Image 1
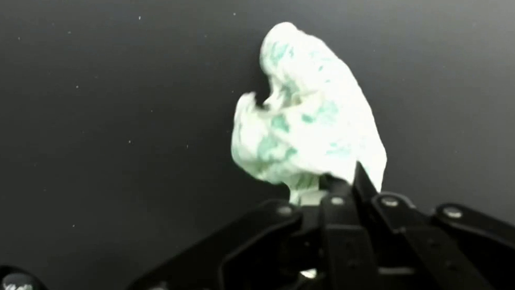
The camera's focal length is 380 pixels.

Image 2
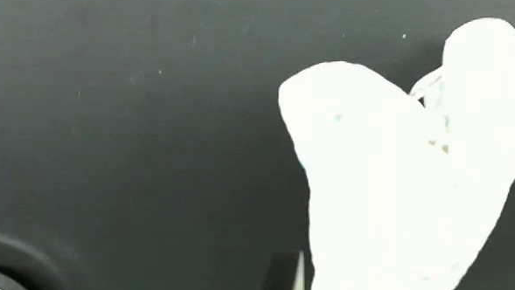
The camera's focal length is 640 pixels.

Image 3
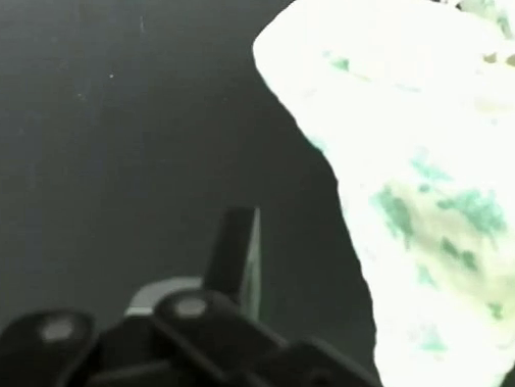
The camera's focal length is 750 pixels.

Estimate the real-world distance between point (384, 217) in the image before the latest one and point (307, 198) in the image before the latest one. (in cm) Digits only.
17.4
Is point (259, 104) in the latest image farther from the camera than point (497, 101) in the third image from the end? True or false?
true
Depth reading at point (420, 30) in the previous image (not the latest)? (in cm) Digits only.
38.5
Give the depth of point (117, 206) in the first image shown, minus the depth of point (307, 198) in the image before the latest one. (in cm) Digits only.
-11.3
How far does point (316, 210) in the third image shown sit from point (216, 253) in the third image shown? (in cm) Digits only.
24.4
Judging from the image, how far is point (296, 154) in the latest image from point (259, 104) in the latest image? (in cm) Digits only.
3.2
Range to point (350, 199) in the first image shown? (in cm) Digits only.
13.0
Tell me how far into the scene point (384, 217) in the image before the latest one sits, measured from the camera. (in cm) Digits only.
26.3
